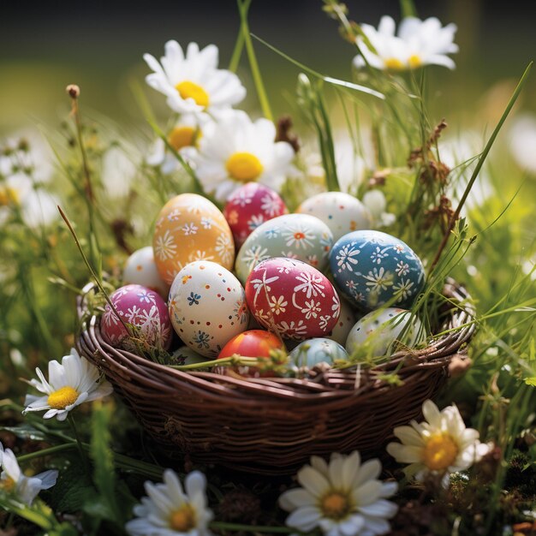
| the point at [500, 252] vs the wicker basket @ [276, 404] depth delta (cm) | 22.0 |
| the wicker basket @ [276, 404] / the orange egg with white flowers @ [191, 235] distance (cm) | 13.3 |
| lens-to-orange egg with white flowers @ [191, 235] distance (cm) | 57.9 |
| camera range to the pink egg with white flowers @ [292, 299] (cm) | 53.9 |
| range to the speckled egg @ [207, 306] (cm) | 54.4 |
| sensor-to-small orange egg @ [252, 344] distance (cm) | 53.0 |
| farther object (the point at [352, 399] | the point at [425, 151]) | point at [425, 151] |
